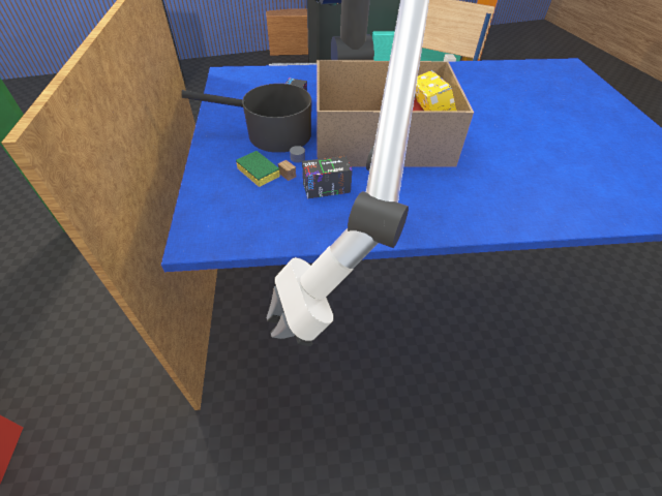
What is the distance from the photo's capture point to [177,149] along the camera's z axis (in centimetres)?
141.4

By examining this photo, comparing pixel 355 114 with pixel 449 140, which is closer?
pixel 355 114

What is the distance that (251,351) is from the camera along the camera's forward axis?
5.467 feet

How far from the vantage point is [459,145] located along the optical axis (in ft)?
3.47

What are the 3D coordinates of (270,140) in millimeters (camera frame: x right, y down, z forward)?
(-174, -311, 1110)

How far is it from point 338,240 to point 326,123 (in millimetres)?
590

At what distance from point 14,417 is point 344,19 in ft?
6.07

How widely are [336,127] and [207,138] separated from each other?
0.43 meters

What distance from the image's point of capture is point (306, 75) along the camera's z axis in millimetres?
1471

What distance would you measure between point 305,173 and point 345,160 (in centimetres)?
11.4

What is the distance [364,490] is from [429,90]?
1305mm

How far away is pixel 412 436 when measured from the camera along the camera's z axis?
4.765 feet

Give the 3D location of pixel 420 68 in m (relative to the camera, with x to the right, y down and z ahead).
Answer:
(0.276, -0.553, 1.191)

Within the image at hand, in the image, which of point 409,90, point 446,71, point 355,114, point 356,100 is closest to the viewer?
point 409,90

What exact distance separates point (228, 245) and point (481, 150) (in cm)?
79.9

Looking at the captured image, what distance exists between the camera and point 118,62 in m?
0.97

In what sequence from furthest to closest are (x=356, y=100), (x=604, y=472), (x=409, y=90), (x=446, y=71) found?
1. (x=604, y=472)
2. (x=356, y=100)
3. (x=446, y=71)
4. (x=409, y=90)

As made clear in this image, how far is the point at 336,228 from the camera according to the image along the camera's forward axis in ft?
3.08

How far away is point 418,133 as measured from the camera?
1.03 m

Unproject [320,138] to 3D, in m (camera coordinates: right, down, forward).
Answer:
(-0.029, -0.292, 1.033)

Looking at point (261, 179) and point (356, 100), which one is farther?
point (356, 100)

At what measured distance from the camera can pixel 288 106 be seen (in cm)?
123.6

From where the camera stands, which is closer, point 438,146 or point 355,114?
point 355,114
